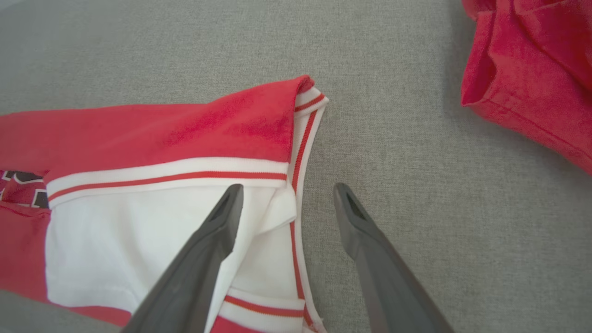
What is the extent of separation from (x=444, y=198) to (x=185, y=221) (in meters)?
0.15

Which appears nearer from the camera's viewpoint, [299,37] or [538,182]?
[538,182]

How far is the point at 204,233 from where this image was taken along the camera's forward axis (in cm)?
7.6

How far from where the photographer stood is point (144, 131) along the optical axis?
152 millimetres

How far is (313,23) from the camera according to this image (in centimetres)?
19.1

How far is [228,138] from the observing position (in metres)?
0.13

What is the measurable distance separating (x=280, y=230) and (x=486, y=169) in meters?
0.13

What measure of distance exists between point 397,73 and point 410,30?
45 mm

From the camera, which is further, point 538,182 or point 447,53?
point 447,53

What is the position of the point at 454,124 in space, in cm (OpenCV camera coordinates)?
(10.3, -2.6, 14.5)

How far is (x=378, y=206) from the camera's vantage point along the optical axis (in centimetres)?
13.6

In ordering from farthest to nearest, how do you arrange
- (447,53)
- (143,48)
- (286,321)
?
1. (143,48)
2. (447,53)
3. (286,321)

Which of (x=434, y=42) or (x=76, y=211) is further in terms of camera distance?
(x=434, y=42)

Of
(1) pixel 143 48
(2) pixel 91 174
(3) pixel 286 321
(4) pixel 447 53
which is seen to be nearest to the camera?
(3) pixel 286 321

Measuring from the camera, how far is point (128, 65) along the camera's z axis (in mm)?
204

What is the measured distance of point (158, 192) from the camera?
136mm

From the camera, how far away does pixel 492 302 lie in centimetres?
11.6

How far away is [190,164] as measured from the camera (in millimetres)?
133

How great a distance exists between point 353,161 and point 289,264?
73 millimetres

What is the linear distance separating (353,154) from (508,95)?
8.2cm

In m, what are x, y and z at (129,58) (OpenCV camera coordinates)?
(-0.155, -0.100, 0.208)

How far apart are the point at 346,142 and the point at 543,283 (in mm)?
133

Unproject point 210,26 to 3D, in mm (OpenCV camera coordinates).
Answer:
(-79, -129, 209)
